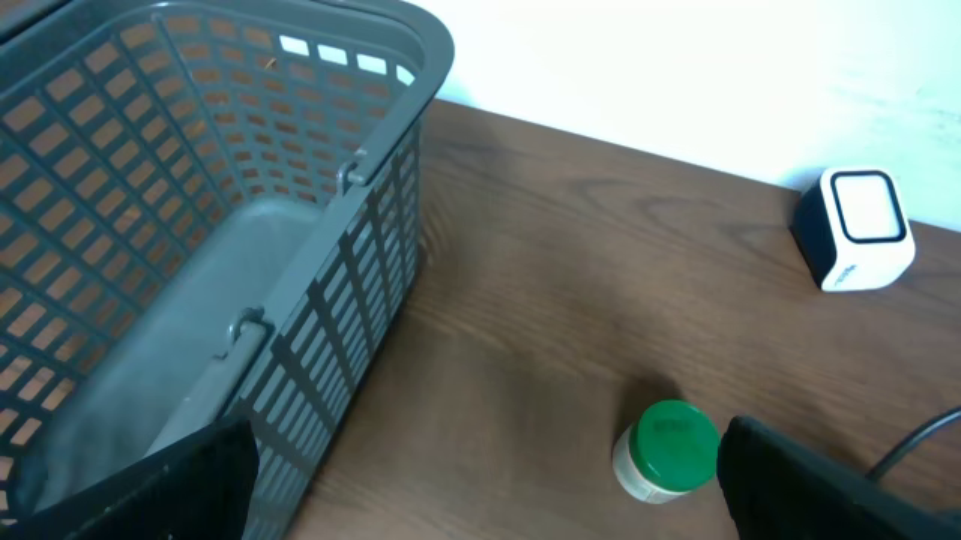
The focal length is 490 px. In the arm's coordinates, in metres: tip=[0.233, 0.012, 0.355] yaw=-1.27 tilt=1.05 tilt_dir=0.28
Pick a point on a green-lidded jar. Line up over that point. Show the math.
Green-lidded jar: pixel (665, 449)
Spot straight below the gripper: below the image
Gap right in the image ≈ 0.153 m
Gap up in the image ≈ 0.073 m
Image right, in the arm's axes = (cos(yaw), sin(yaw)) = (cos(-1.27), sin(-1.27)) = (0.296, -0.955)
Image up, in the arm's axes = (-sin(yaw), cos(yaw)) = (0.955, 0.296)
Move = gap right × image right + gap up × image up = 0.153 × (0.296, -0.955) + 0.073 × (0.955, 0.296) = (0.115, -0.125) m
Goal = tip + move = (0.233, 0.012) + (0.115, -0.125) = (0.348, -0.113) m
Distance to move = √(0.115² + (-0.125)²) = 0.170 m
Lined up before the move (within 0.02 m)? 0.170 ≥ 0.02, so no
